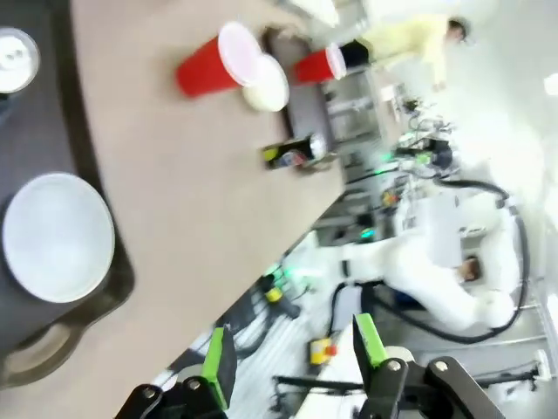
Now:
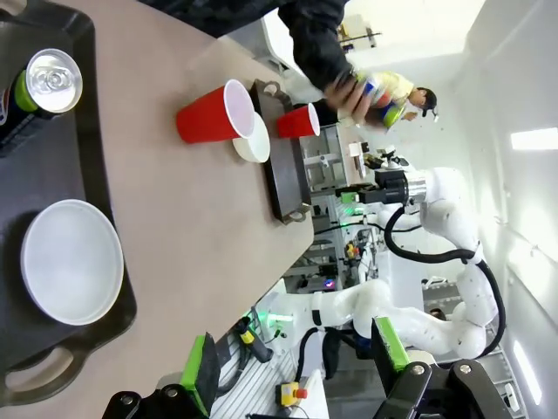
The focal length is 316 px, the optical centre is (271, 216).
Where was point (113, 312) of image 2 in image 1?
[111, 282]
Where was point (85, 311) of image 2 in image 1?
[77, 286]
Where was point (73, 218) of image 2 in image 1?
[57, 192]
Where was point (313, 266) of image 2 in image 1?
[348, 216]
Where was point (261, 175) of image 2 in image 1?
[279, 125]
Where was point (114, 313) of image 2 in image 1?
[112, 284]
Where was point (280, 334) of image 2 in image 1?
[309, 290]
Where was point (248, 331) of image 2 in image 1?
[273, 289]
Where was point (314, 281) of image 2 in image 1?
[351, 231]
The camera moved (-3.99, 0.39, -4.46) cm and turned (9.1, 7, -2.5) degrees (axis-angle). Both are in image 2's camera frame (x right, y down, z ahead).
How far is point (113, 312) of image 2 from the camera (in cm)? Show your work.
Match in image 1: (111, 282)
Lens distortion: too large to triangulate
Depth by eye ~ 33.6 cm
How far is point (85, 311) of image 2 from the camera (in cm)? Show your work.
Match in image 1: (77, 286)
Lens distortion: too large to triangulate
Depth by eye ~ 27.1 cm
